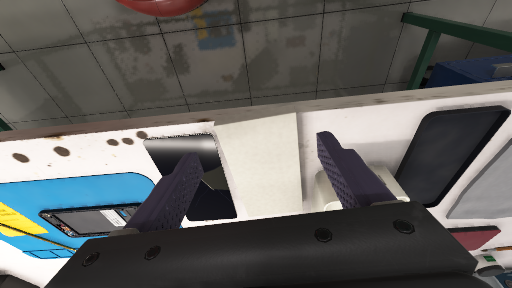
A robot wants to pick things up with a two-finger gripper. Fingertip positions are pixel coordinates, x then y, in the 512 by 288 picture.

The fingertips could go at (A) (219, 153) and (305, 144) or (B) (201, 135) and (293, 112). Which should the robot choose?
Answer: A

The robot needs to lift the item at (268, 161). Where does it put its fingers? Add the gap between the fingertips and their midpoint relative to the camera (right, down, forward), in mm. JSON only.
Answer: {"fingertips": [[231, 182], [305, 157]], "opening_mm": 90, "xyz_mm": [12, 30, 224]}

